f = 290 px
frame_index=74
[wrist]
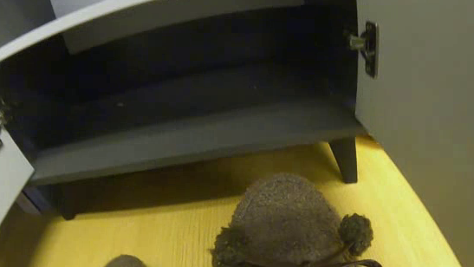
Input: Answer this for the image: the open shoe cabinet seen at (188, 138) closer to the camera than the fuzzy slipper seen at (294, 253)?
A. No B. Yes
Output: A
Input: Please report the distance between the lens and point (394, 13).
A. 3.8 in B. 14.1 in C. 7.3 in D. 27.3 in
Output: C
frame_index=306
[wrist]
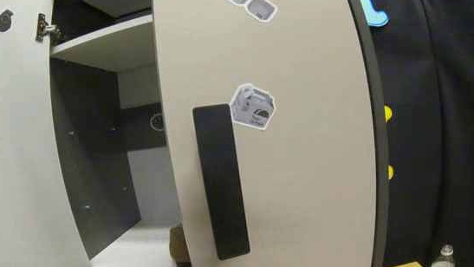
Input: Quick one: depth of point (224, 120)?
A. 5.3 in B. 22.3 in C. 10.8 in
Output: C
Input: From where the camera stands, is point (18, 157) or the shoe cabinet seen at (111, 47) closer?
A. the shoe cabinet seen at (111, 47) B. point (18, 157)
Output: B
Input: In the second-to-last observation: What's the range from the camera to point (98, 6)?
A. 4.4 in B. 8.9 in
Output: B
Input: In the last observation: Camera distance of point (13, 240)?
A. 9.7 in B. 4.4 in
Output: A
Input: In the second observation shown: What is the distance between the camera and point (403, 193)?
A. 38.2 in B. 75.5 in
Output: A
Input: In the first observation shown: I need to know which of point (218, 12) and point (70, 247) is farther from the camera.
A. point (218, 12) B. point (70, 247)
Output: A
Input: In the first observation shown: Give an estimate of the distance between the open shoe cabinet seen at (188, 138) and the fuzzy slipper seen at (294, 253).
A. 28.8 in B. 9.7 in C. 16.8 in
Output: B
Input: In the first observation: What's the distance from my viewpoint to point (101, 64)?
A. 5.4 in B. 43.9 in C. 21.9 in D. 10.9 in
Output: C
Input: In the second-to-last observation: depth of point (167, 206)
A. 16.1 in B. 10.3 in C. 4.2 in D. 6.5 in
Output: A
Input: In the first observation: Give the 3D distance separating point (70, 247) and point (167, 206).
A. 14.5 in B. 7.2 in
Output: B
